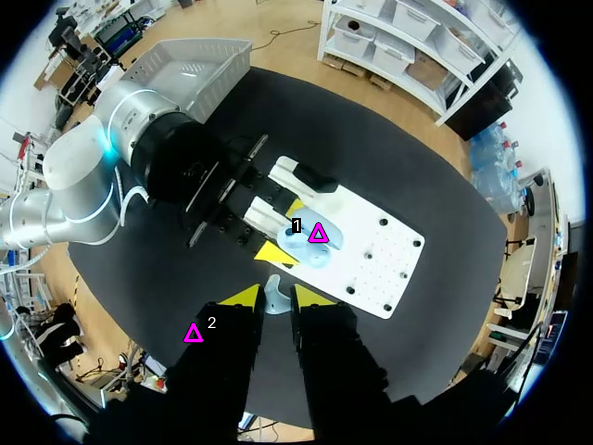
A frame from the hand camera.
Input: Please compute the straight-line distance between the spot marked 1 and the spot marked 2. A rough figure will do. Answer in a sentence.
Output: Going straight from the spot marked 1 to the spot marked 2 covers 0.30 m.
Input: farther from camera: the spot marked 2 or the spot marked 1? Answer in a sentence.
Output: Comparing the spot marked 1 and the spot marked 2, the more distant object is the spot marked 2.
